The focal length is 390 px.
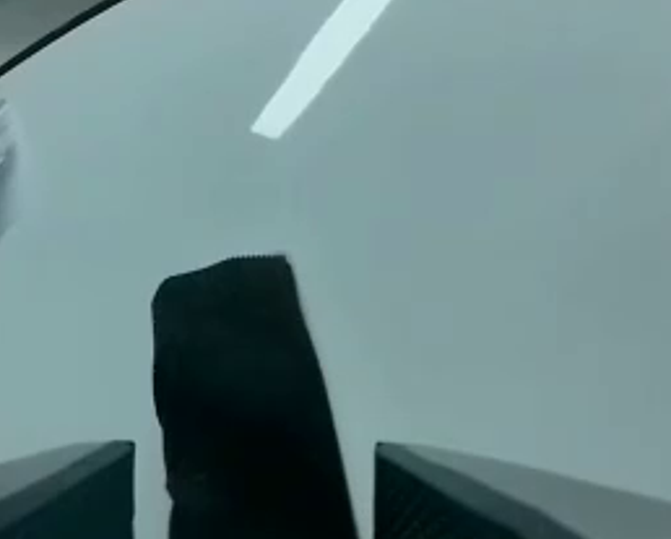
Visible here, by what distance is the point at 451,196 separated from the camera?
155 mm

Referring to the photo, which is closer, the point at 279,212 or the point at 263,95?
the point at 279,212

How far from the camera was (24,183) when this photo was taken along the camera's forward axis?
21.2 cm

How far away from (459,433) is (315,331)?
59 mm

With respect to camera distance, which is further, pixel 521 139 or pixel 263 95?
pixel 263 95

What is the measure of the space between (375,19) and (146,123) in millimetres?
150

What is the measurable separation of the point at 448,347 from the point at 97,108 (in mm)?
262

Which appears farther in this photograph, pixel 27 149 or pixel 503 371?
pixel 27 149

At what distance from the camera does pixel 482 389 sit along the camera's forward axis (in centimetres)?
12.6

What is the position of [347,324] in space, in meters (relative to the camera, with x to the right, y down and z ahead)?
(0.004, 0.019, 0.141)

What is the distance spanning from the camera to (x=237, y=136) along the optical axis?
0.617 feet

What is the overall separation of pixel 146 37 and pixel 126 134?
0.110m

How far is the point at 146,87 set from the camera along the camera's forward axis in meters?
0.223

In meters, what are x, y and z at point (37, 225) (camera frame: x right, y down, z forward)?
(-0.178, -0.027, 0.192)

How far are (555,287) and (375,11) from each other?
0.182 m

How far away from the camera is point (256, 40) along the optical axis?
0.220m

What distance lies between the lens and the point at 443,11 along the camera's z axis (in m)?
0.203

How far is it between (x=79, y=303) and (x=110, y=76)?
18.5 cm

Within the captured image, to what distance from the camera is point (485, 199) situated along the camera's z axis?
153mm

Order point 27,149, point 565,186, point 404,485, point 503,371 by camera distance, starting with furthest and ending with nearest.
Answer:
point 27,149 > point 565,186 > point 503,371 > point 404,485

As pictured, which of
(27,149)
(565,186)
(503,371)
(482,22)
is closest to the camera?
(503,371)

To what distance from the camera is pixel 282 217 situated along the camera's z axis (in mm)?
164

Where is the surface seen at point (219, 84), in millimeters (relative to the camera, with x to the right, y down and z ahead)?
(-64, -109, 208)
